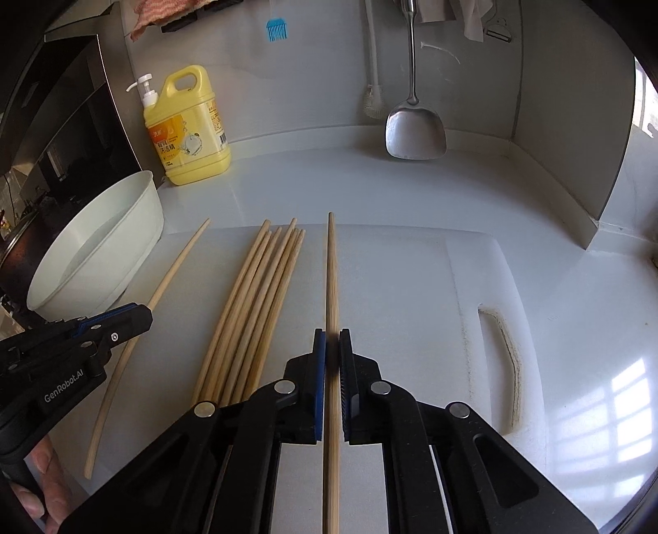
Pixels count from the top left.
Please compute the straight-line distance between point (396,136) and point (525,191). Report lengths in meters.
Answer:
Around 0.219 metres
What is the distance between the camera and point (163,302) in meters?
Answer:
Around 0.204 metres
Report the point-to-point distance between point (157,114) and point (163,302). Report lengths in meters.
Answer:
Around 0.345 metres
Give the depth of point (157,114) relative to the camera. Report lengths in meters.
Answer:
Around 0.286 metres
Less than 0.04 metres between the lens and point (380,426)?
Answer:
Nope
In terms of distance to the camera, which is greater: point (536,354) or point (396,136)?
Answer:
Point (396,136)
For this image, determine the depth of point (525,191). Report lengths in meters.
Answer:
Around 0.287 metres
